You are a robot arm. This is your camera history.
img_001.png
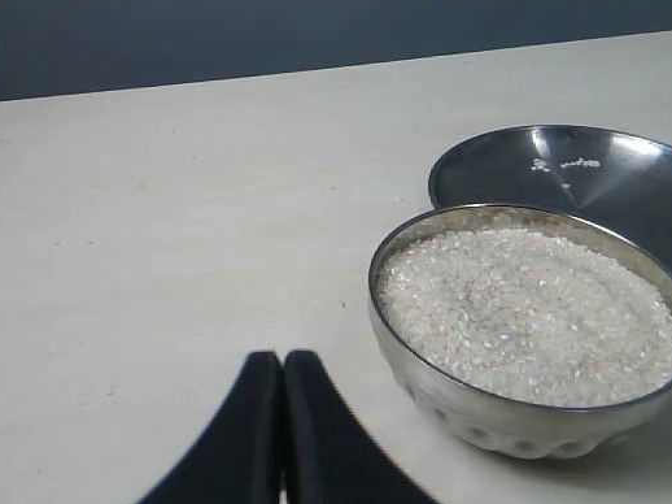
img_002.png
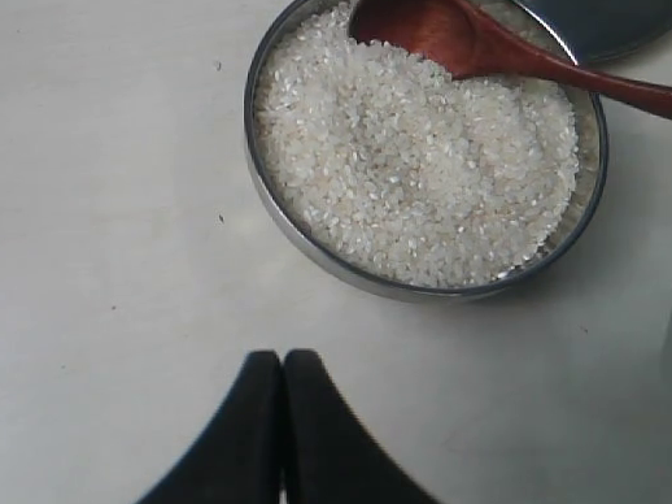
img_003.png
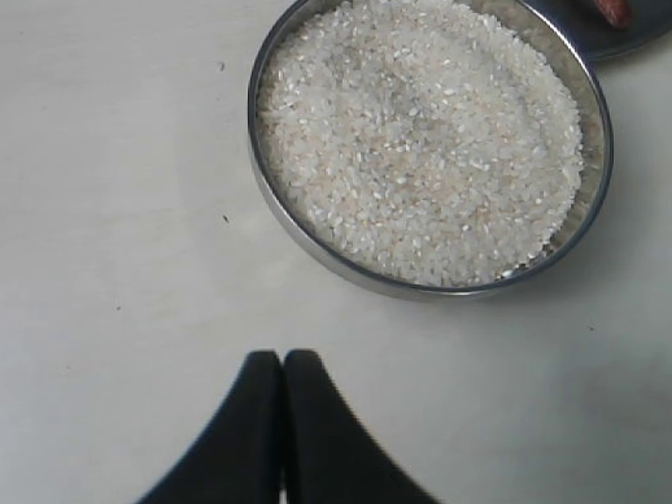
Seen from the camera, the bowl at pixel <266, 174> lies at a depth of 22.4 cm.
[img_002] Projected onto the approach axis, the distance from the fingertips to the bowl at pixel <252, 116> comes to 13.1 cm.
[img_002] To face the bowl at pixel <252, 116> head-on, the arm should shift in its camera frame up.
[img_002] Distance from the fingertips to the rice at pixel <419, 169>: 14.6 cm.
